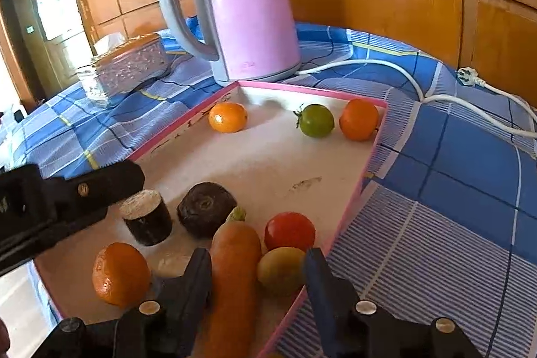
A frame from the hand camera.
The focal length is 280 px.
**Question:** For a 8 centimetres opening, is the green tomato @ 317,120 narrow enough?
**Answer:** yes

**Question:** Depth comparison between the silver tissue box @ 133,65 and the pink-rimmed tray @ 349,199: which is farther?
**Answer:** the silver tissue box

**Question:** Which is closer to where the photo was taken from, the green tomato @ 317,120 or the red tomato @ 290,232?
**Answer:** the red tomato

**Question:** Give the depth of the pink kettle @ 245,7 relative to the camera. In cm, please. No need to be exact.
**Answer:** 31 centimetres

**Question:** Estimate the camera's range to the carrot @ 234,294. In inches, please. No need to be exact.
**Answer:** 5 inches

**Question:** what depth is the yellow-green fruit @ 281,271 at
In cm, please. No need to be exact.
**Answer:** 14 centimetres

